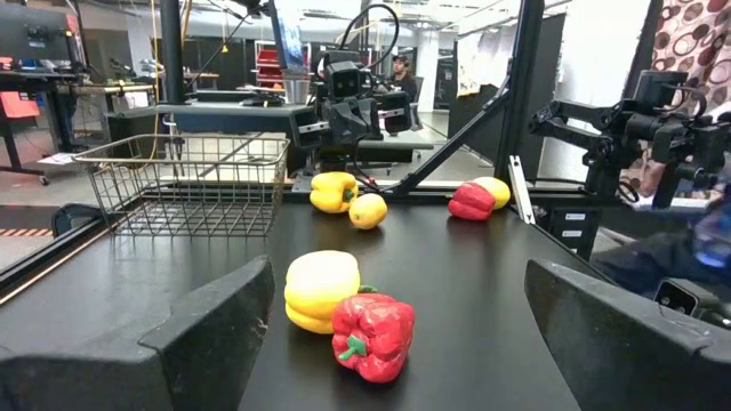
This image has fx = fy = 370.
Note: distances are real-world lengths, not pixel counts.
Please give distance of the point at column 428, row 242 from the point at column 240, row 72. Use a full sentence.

The distance of the point at column 428, row 242 from the point at column 240, row 72 is about 475.2 centimeters.

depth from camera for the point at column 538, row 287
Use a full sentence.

In camera coordinates, the point at column 538, row 287 has a depth of 10.0 centimeters.

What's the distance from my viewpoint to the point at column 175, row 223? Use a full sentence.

Relative to the camera, the point at column 175, row 223 sits at a depth of 59.0 centimeters.

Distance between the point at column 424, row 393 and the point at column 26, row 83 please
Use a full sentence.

A straight line from the point at column 424, row 393 to the point at column 26, row 83 would be 446.0 centimeters long.

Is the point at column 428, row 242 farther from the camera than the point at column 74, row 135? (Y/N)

N

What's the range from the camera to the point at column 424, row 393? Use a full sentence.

Relative to the camera, the point at column 424, row 393 sits at a depth of 30.3 centimeters.

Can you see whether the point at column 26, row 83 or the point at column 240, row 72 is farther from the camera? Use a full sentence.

Given the point at column 26, row 83 and the point at column 240, row 72, the farther one from the lens is the point at column 240, row 72.

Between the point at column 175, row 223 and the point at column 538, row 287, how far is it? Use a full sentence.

The Euclidean distance from the point at column 538, row 287 to the point at column 175, row 223 measures 60.6 centimeters.

